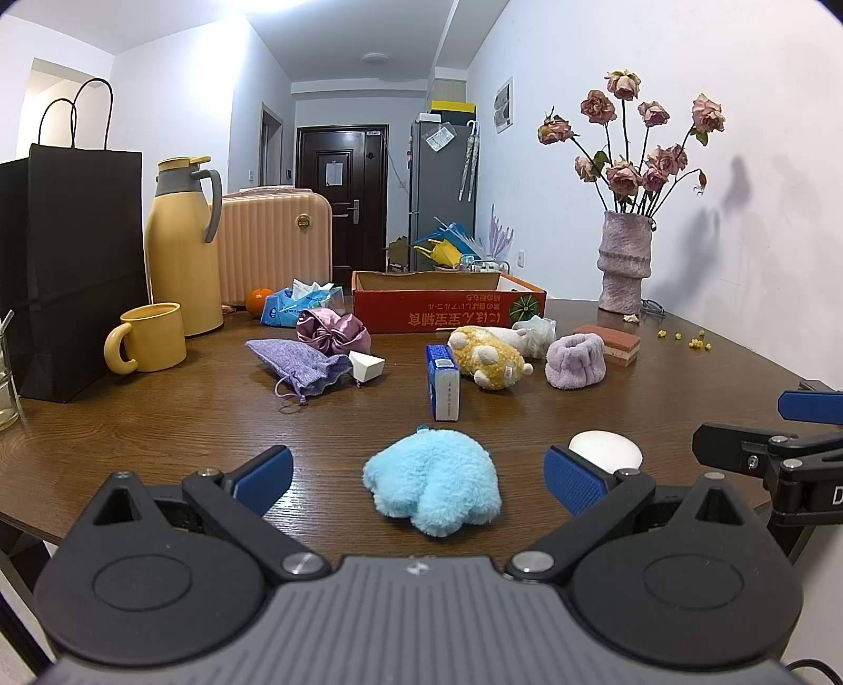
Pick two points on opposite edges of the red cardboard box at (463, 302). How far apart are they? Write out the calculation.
Physical size ≈ 32.6 cm
Edges: (353, 302), (545, 302)
Size in the image = 545 - 353 = 192 px
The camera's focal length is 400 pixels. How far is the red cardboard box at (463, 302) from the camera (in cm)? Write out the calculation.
Distance from the camera = focal length * physical size / size in the image = 400 * 32.6 / 192 = 67.9 cm
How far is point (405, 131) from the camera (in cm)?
448.9
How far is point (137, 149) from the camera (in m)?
2.287
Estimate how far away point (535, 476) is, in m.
0.294
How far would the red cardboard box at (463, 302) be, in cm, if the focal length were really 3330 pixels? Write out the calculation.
Distance from the camera = focal length * physical size / size in the image = 3330 * 32.6 / 192 = 565.4 cm
